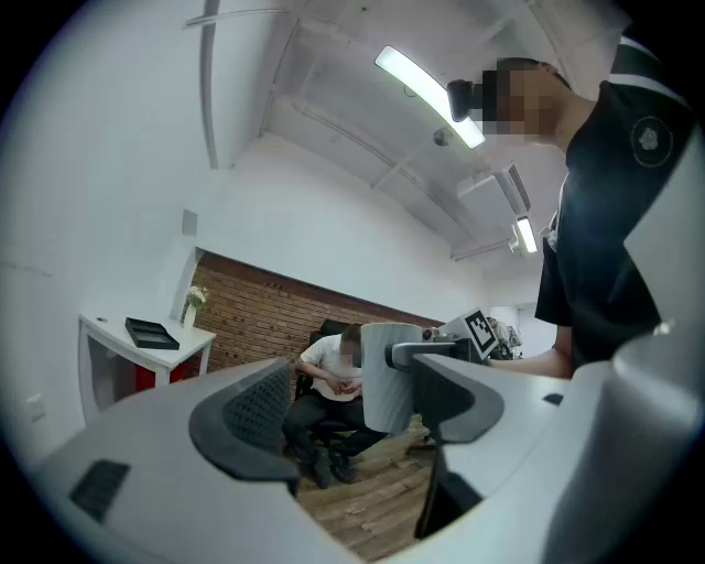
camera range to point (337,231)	1.80 metres
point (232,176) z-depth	1.29 metres
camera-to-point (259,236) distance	1.39 metres
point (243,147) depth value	1.30 metres
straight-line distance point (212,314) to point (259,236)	0.83 metres
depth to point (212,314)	1.20 metres
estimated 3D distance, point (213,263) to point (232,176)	0.89 metres
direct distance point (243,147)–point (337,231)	1.42 metres
